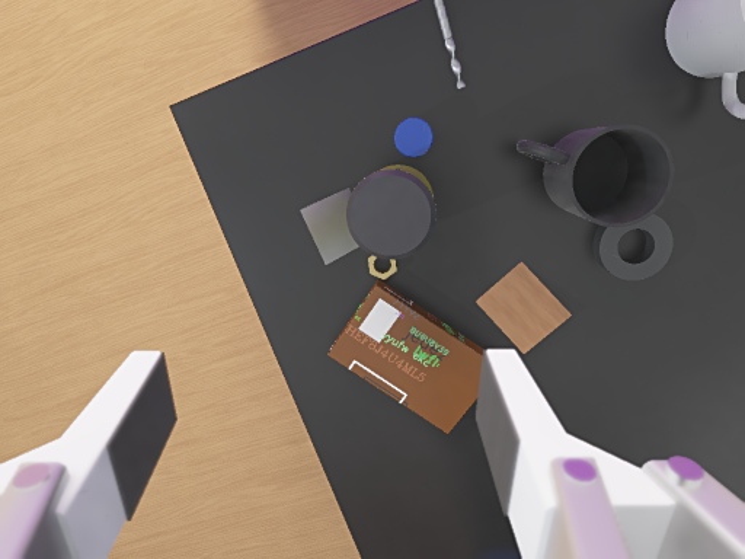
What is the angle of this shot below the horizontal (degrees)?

75°

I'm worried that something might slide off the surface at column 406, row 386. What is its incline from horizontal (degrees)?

0°

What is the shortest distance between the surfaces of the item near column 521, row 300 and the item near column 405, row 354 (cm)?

2 cm

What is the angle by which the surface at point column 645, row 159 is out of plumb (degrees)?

0°

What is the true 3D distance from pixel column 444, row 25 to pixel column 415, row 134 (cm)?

10 cm

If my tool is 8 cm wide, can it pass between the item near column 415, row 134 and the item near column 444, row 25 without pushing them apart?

no

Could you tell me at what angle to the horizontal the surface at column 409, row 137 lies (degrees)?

0°

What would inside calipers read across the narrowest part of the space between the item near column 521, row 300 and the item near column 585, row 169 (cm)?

6 cm

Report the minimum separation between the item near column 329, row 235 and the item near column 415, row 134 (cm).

6 cm

